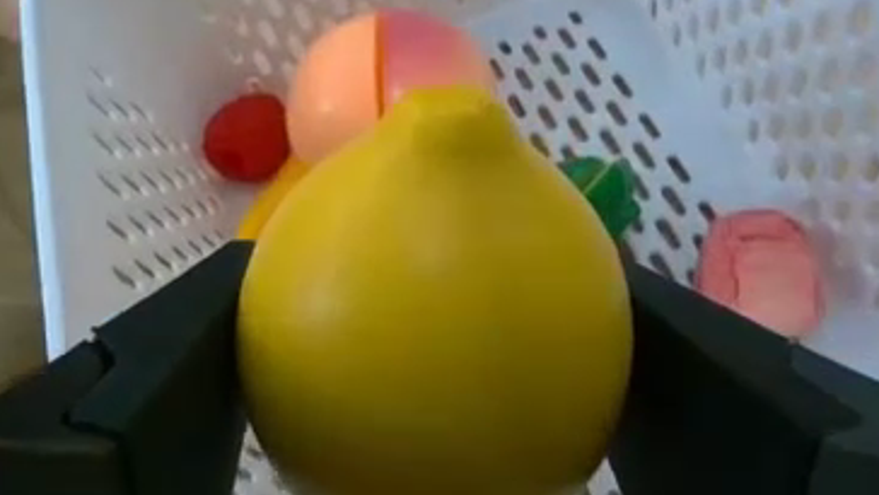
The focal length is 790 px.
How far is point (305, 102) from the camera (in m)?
0.210
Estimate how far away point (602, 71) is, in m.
0.235
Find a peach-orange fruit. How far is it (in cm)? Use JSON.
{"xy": [382, 78], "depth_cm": 19.6}
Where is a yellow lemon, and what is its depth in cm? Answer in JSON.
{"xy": [433, 332], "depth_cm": 7.2}
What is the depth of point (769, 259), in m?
0.185
